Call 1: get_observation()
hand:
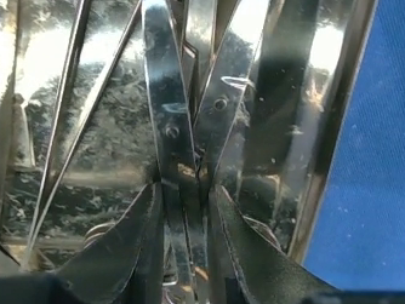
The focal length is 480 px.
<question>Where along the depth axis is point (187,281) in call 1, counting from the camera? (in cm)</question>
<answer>16.7 centimeters.</answer>
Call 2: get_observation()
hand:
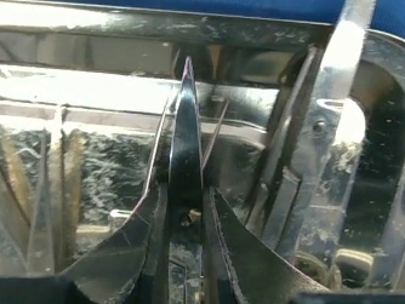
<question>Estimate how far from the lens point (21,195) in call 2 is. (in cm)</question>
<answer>15.8 centimeters.</answer>
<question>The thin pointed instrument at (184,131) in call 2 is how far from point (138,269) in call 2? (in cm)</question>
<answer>6.2 centimeters.</answer>
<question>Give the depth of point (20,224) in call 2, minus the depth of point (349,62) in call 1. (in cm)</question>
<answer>3.9 centimeters.</answer>
